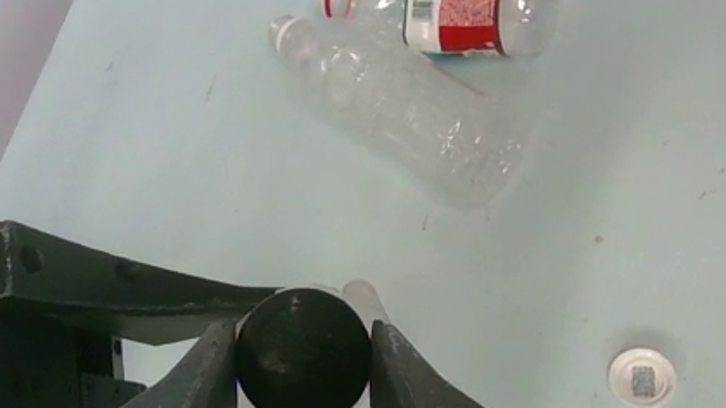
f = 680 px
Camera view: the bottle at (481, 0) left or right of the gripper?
Right.

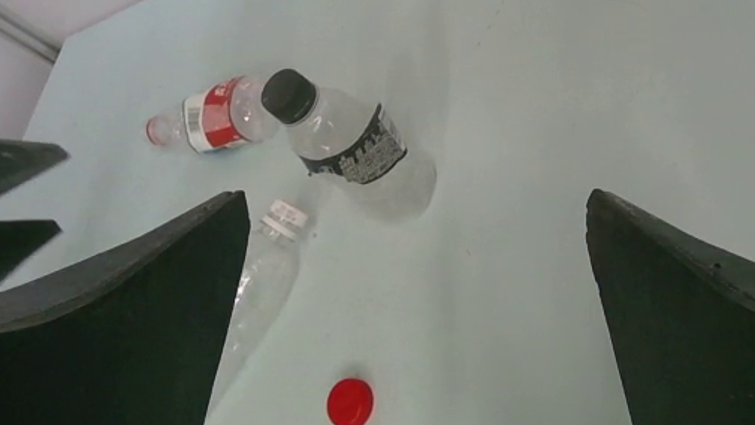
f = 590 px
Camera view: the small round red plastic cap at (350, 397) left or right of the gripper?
Left.

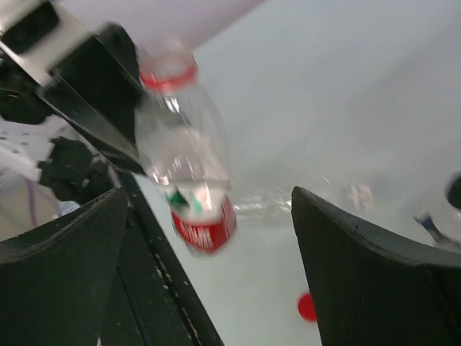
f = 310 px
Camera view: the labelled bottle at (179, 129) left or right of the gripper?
Left.

